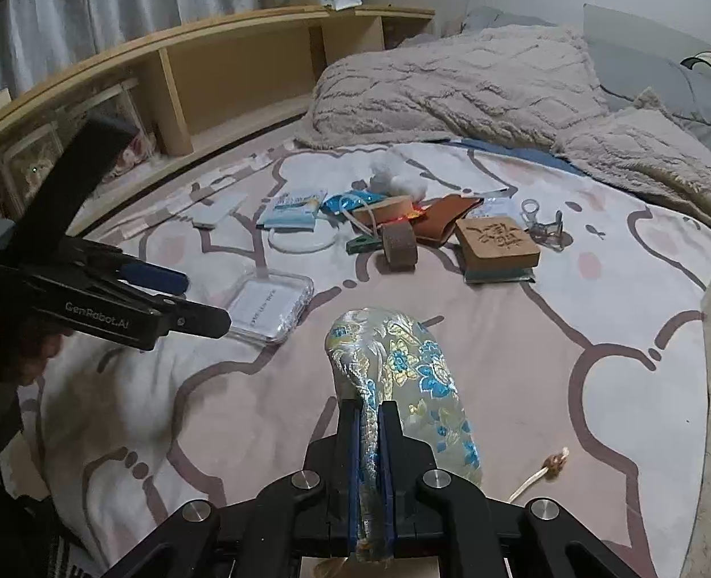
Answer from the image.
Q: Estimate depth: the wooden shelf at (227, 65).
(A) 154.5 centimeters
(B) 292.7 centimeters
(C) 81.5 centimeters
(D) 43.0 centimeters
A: (C)
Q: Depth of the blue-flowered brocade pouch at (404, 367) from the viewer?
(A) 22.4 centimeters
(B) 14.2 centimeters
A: (B)
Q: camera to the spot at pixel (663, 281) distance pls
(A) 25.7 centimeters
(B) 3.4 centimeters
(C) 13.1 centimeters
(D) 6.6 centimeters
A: (A)
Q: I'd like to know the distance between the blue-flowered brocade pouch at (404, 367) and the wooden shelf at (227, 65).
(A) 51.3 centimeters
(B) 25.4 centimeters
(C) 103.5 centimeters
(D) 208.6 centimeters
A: (C)
